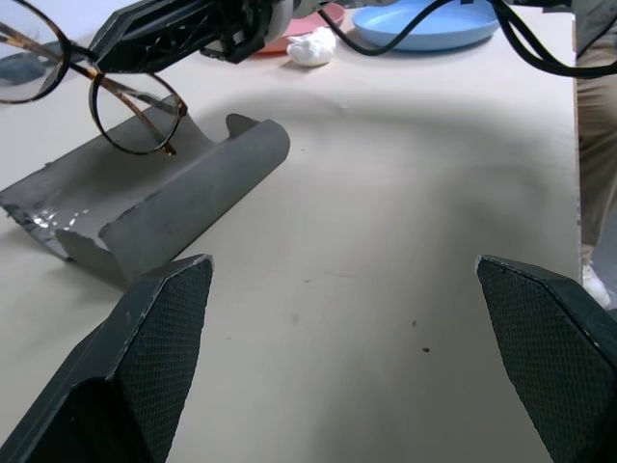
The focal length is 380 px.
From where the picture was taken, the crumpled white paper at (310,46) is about 44 cm away.
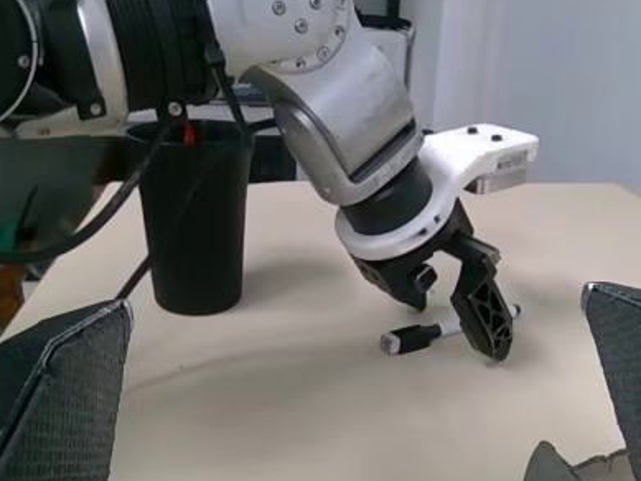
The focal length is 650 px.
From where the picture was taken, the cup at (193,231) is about 39 cm away.
